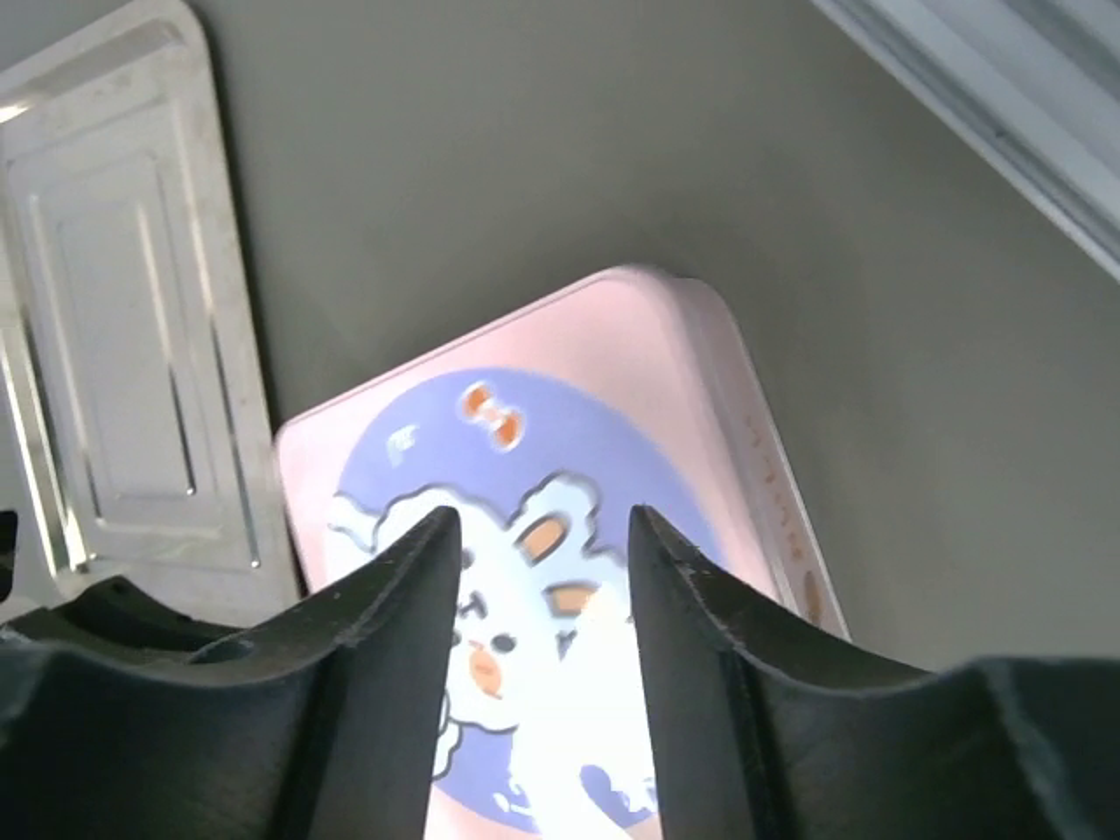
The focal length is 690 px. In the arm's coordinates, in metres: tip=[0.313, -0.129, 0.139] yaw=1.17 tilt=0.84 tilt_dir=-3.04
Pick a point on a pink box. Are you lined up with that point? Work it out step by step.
Pink box: pixel (608, 398)
Where the gripper would land if lowered straight down: (647, 464)
Offset right in the image ≈ -0.014 m
Offset up in the image ≈ 0.019 m
Image right, in the arm's axes = (cos(yaw), sin(yaw)) = (cos(1.17), sin(1.17)) = (0.390, 0.921)
Image up, in the arm's axes = (-sin(yaw), cos(yaw)) = (-0.921, 0.390)
Move = offset right * image right + offset up * image up = -0.014 * (0.390, 0.921) + 0.019 * (-0.921, 0.390) = (-0.023, -0.005) m
Goal = tip + move = (0.313, -0.129) + (-0.023, -0.005) = (0.290, -0.134) m
Distance to move = sqrt((-0.023)^2 + (-0.005)^2) = 0.024 m
Lined up (within 0.02 m)? 0.024 >= 0.02, so no
